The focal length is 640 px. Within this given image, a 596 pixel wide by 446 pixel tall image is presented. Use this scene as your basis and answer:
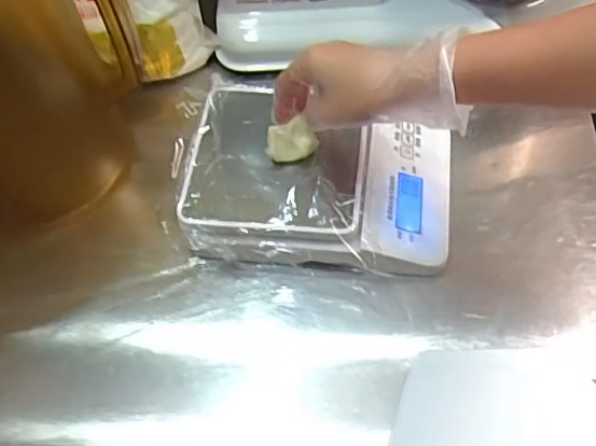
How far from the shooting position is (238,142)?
0.558 metres

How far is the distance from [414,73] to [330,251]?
169mm

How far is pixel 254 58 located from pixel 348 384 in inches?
13.80

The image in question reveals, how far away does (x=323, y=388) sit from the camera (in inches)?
19.10

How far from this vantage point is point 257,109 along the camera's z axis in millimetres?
570

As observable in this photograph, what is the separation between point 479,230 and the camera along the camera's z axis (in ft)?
1.802

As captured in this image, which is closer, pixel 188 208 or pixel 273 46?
pixel 188 208

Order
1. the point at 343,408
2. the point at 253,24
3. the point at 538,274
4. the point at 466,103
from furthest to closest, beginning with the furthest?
1. the point at 253,24
2. the point at 538,274
3. the point at 343,408
4. the point at 466,103

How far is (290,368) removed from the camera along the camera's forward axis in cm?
49.0

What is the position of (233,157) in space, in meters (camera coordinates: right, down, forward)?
(-0.056, -0.057, 0.554)

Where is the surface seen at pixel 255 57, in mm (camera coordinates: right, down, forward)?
(-43, -171, 660)

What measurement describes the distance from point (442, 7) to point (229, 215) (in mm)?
325

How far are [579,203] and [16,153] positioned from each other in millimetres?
501

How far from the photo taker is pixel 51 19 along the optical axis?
0.501 meters

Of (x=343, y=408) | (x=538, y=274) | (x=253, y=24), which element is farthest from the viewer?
(x=253, y=24)

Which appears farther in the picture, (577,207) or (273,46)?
(273,46)

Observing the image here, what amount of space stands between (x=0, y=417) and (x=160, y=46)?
0.366 metres

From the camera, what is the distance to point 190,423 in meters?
0.477

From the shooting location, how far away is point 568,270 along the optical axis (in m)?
0.526

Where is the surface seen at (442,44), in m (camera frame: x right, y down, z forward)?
(0.094, -0.116, 0.410)

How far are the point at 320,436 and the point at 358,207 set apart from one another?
6.87 inches

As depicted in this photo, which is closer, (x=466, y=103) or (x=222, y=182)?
(x=466, y=103)

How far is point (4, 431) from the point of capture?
50.3 cm
